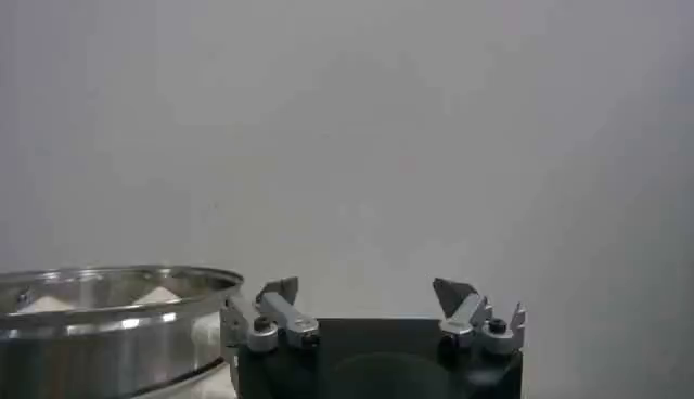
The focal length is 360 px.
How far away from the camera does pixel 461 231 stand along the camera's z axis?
651mm

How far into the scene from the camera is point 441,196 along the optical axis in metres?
0.66

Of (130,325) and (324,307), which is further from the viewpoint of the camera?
(324,307)

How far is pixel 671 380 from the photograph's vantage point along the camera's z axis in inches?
23.44

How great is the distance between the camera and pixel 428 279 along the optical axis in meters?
0.66

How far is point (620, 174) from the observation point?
2.009 ft

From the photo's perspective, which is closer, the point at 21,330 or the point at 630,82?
the point at 21,330

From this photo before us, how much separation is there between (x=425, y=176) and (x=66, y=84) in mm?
801

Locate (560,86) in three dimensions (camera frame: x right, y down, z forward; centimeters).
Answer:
(36.7, -21.1, 62.6)

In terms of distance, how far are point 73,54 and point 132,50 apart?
0.15 m

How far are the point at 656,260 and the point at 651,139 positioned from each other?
0.676 feet

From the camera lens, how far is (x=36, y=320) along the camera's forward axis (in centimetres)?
27.4

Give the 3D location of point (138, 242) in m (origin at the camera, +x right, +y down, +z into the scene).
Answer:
(-0.459, 0.077, 0.768)

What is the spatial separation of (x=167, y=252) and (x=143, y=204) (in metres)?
0.12

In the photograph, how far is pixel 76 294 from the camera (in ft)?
1.56

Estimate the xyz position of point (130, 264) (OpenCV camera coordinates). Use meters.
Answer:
(-0.477, 0.124, 0.770)

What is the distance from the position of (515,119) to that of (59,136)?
3.124 ft

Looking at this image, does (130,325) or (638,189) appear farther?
(638,189)

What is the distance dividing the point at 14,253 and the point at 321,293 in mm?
730

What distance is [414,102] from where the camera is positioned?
0.67 metres

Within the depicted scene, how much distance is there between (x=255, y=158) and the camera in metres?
0.72
